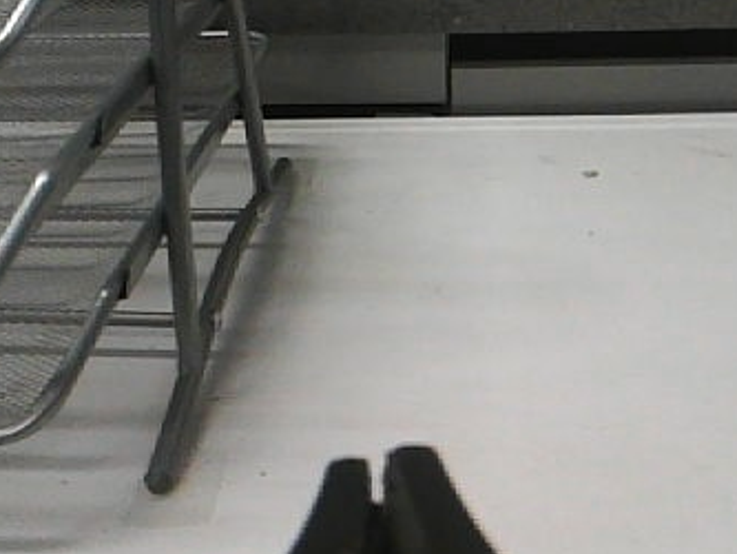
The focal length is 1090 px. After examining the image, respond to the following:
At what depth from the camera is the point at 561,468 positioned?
0.395 m

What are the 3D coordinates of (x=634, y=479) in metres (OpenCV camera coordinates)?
(0.093, 0.071, 0.387)

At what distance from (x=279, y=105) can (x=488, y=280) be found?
0.242 metres

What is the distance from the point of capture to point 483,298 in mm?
500

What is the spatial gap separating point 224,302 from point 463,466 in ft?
0.450

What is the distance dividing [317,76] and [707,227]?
263 millimetres

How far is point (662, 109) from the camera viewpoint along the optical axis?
26.48 inches

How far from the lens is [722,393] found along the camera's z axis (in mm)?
427

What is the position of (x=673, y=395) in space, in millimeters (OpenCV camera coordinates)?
(120, 46, 429)

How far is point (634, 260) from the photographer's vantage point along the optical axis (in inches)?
20.58

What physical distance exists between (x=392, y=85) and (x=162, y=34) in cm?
29.7

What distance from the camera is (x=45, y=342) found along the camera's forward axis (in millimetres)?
448

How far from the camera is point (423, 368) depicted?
0.453 m

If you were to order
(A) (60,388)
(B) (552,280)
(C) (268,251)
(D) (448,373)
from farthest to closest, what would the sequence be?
(C) (268,251), (B) (552,280), (D) (448,373), (A) (60,388)

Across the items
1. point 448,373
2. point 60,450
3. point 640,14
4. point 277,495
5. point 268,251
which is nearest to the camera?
point 277,495

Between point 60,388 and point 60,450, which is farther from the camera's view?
point 60,450

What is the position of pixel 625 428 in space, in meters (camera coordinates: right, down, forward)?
(0.096, 0.057, 0.412)

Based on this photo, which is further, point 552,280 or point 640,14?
point 640,14

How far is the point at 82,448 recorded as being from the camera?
1.369 feet

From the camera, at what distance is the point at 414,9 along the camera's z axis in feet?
2.131

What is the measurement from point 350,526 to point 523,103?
0.607 m

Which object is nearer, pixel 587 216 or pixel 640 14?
pixel 587 216

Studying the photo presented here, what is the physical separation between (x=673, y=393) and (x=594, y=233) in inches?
5.31
